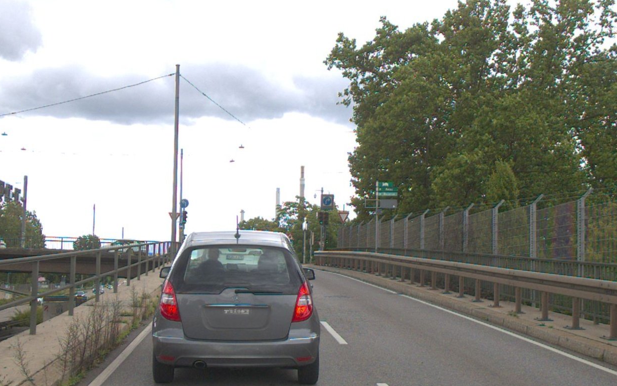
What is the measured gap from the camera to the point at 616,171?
38.1m

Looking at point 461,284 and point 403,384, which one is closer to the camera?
point 403,384

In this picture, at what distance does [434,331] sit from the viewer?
43.7 ft

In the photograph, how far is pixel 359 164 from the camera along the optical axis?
42614mm

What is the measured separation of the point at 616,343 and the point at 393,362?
328 centimetres

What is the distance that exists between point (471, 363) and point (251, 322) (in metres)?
3.46

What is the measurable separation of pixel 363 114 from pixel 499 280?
1141 inches

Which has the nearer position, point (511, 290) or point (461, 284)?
point (511, 290)

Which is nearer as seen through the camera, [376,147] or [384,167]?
[376,147]

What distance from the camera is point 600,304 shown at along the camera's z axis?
546 inches

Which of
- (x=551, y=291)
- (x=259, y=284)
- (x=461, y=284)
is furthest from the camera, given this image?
(x=461, y=284)

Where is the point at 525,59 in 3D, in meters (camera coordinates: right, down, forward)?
(10.15, -5.95, 38.62)

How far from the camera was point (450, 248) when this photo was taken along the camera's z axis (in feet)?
75.9

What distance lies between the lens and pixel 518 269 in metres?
18.0

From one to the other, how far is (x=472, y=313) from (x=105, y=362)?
9283mm

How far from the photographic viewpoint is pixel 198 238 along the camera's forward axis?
815 cm

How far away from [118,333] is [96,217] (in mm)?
46010

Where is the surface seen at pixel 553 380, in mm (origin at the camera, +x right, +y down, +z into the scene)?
(2712, 1983, 8991)

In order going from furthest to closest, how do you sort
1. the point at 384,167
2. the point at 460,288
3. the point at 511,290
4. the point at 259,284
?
the point at 384,167
the point at 460,288
the point at 511,290
the point at 259,284

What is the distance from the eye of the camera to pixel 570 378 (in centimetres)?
915

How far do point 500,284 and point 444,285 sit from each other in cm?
409

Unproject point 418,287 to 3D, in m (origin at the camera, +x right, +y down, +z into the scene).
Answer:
(3.12, 2.55, 22.98)

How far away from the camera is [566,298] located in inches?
605
